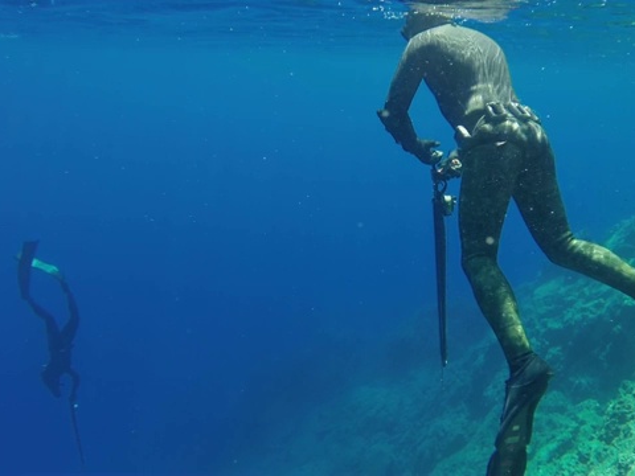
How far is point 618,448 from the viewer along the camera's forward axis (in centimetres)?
794

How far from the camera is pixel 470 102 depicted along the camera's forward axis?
4.06 meters

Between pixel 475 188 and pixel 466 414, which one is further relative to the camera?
pixel 466 414

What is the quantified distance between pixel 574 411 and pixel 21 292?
585 inches

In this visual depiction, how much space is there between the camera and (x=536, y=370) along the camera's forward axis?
2.74 meters

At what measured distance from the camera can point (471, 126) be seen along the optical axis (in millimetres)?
3981

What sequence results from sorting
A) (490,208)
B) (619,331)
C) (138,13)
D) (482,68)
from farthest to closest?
(138,13) → (619,331) → (482,68) → (490,208)

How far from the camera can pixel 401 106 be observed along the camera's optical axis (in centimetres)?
432

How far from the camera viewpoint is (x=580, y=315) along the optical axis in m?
13.3

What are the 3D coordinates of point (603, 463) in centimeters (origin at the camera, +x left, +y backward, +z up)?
(-450, -799, -354)

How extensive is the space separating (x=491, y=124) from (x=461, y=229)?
0.73 meters

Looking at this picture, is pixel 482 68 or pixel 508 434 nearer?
pixel 508 434

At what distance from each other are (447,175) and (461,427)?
12.9 m

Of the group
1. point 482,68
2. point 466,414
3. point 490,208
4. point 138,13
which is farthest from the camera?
point 138,13

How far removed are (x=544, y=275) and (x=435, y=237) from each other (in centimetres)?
2131

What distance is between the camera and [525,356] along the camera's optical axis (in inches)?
113

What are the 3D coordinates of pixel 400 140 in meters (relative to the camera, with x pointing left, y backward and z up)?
(-0.70, -4.40, 0.82)

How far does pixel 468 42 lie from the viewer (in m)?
4.20

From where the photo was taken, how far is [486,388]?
15.6m

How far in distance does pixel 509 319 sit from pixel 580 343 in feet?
36.2

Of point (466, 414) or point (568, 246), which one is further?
point (466, 414)

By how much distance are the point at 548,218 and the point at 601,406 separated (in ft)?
28.0

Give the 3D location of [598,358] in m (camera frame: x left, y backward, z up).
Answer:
(-6.32, -11.43, -2.71)
